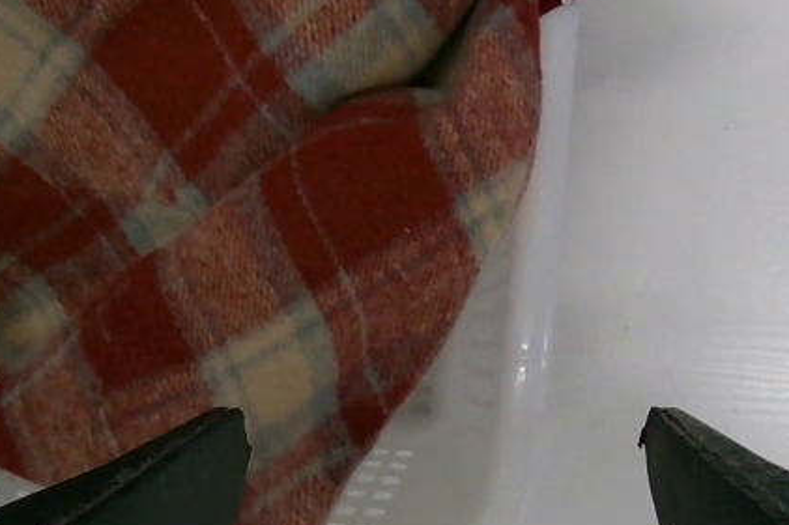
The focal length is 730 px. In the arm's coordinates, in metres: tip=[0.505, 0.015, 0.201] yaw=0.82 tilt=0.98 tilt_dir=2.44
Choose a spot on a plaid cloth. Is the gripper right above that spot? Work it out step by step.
Plaid cloth: at (219, 118)
Spot straight below the gripper: (475, 413)
Gap right in the picture ≈ -0.075 m
Gap up in the picture ≈ 0.091 m
Picture right, in the arm's axes = (cos(yaw), sin(yaw)) = (cos(0.82), sin(0.82)) = (0.682, 0.731)
Picture up, in the arm's axes = (-sin(yaw), cos(yaw)) = (-0.731, 0.682)
Move = gap right · picture right + gap up · picture up = -0.075 · (0.682, 0.731) + 0.091 · (-0.731, 0.682) = (-0.118, 0.007) m
New position = tip + move = (0.505, 0.015) + (-0.118, 0.007) = (0.387, 0.022) m
Length of the move = √((-0.118)² + 0.007²) = 0.118 m
Lined up (within 0.02 m)? 0.118 ≥ 0.02, so no
